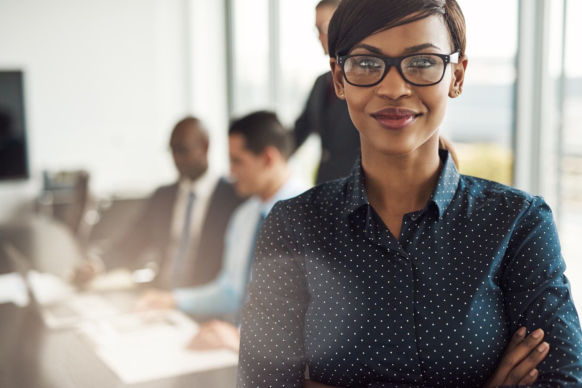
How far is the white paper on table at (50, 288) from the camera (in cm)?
253.3
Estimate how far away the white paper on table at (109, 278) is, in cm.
263.3
